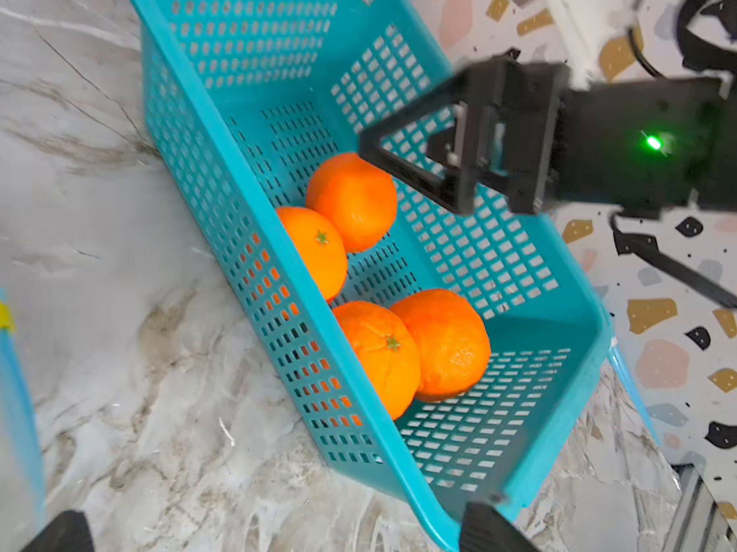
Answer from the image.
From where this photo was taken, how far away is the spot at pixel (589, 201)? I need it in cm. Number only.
24.4
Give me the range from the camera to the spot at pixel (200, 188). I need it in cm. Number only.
26.6
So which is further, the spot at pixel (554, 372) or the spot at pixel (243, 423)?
spot at pixel (554, 372)
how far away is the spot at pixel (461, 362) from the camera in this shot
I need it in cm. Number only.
31.3
